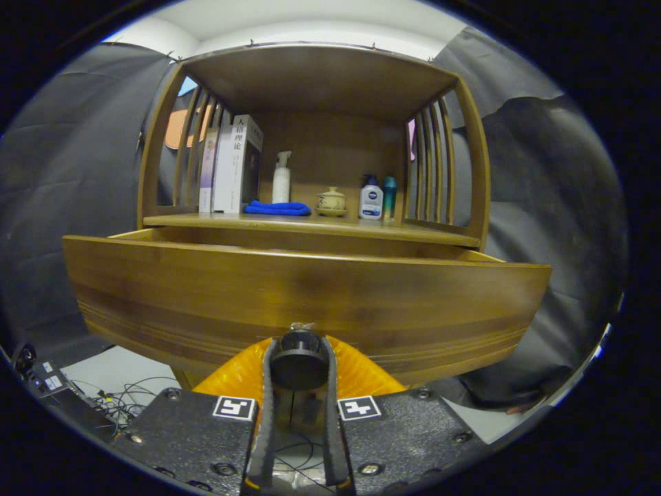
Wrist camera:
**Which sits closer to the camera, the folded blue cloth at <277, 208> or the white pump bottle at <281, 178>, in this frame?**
The folded blue cloth.

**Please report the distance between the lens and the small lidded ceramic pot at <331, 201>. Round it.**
53 centimeters.

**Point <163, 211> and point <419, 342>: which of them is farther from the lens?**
Point <163, 211>.

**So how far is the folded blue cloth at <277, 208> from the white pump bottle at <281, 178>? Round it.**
14 centimeters.

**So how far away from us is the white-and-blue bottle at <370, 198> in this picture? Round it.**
57 centimeters.

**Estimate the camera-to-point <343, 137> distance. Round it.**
57 centimeters.

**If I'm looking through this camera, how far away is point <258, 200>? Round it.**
59 centimeters.

